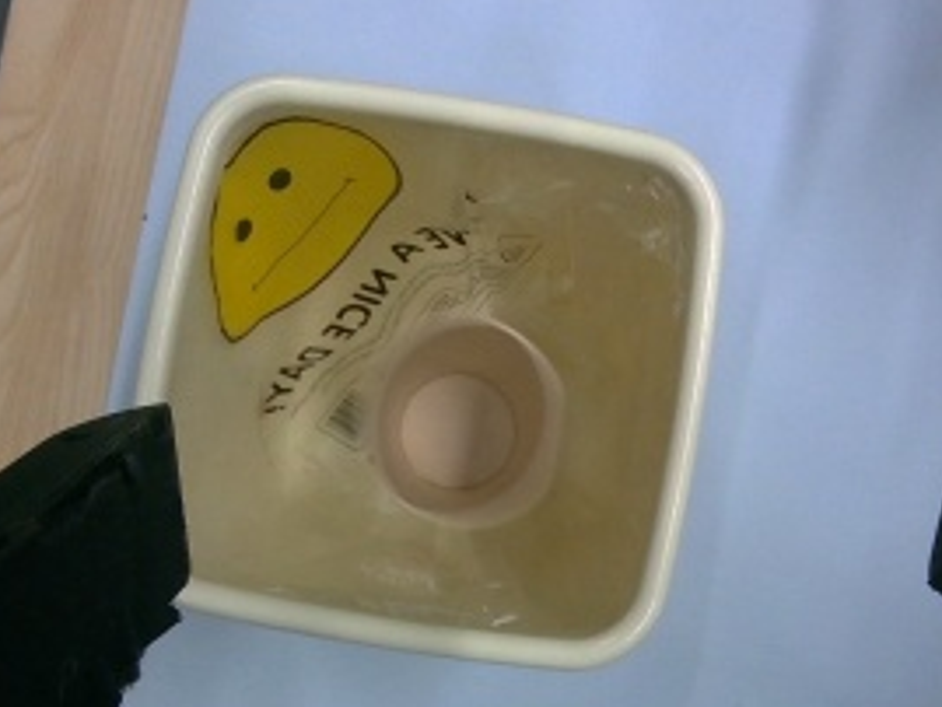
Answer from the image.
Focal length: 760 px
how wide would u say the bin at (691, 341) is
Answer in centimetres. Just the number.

16.0

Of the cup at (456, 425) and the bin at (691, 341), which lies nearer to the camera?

bin

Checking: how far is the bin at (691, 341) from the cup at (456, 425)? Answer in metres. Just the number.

0.156

